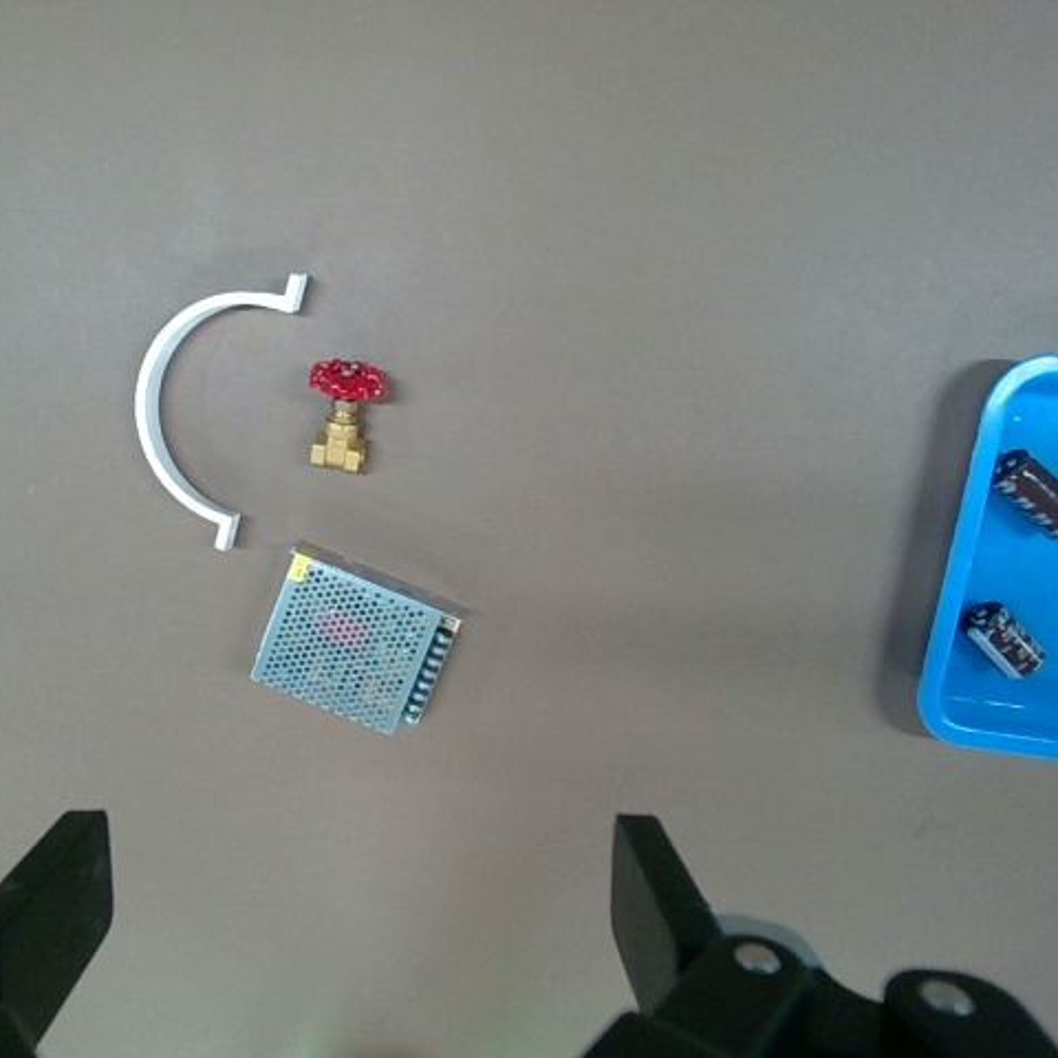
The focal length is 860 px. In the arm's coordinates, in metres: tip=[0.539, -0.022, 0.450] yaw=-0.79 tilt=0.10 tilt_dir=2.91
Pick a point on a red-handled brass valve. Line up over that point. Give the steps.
Red-handled brass valve: pixel (347, 380)
Where the gripper would land: (453, 535)
Offset right in the picture ≈ -0.066 m
Offset up in the picture ≈ 0.109 m
Picture right, in the arm's axes = (cos(yaw), sin(yaw)) = (cos(-0.79), sin(-0.79)) = (0.704, -0.710)
Picture up, in the arm's axes = (-sin(yaw), cos(yaw)) = (0.710, 0.704)
Move = offset right × picture right + offset up × picture up = -0.066 × (0.704, -0.710) + 0.109 × (0.710, 0.704) = (0.031, 0.124) m
New position = tip + move = (0.539, -0.022) + (0.031, 0.124) = (0.570, 0.102) m
Distance to move = √(0.031² + 0.124²) = 0.128 m
Lined up to begin with (within 0.02 m)? 0.128 ≥ 0.02, so no
